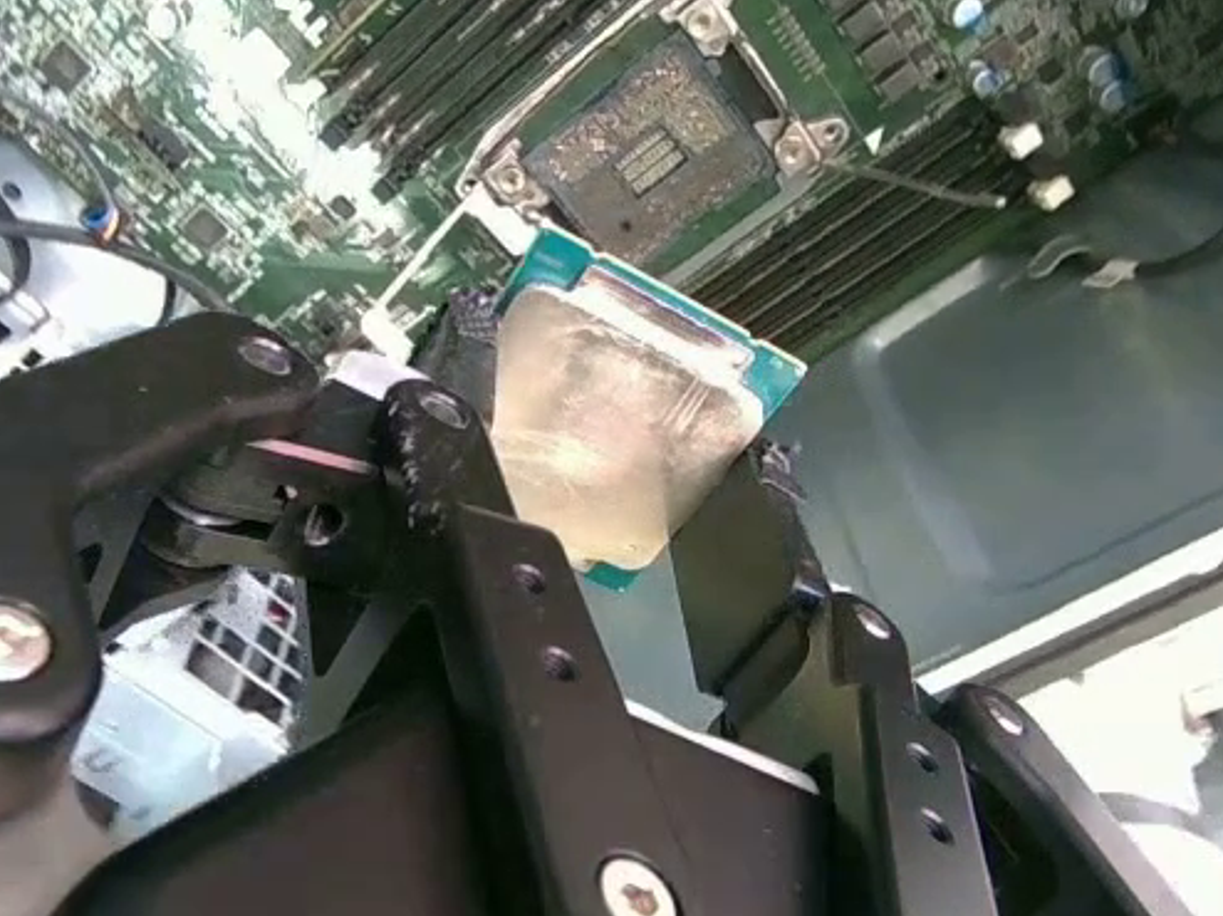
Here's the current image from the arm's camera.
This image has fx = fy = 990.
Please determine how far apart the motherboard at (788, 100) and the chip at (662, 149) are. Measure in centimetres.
3.8 centimetres
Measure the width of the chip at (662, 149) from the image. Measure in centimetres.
5.8 centimetres
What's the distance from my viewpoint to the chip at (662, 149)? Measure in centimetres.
29.0 centimetres
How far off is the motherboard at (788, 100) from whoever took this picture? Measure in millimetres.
282 millimetres
